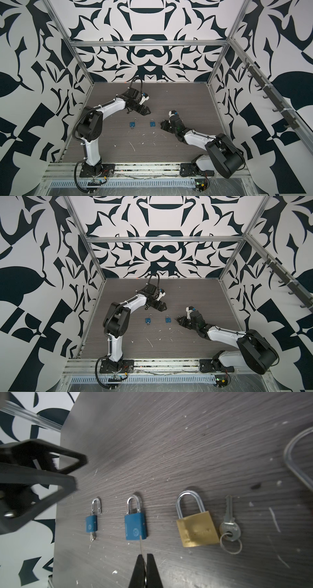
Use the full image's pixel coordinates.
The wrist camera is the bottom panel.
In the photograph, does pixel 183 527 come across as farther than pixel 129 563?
No

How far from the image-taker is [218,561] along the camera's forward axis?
0.111 m

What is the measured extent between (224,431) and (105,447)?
23.9 cm

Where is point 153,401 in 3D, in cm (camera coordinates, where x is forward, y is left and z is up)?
(18.3, 0.6, 12.6)

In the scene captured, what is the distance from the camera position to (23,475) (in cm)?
9.7

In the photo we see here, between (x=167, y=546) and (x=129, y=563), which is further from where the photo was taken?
(x=129, y=563)

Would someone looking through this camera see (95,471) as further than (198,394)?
Yes

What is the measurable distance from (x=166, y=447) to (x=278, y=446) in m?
0.103

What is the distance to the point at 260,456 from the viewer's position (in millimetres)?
103

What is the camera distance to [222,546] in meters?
0.103

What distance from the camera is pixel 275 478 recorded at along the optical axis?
3.79 inches

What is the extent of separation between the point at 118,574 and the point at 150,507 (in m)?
0.131

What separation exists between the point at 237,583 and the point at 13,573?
0.803 metres

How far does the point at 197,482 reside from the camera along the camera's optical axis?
0.427 ft

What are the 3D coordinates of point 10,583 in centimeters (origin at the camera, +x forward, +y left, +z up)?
(42.0, 61.9, -37.0)

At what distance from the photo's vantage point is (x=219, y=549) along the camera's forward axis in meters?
0.111

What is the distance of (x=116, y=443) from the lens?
23.7 cm
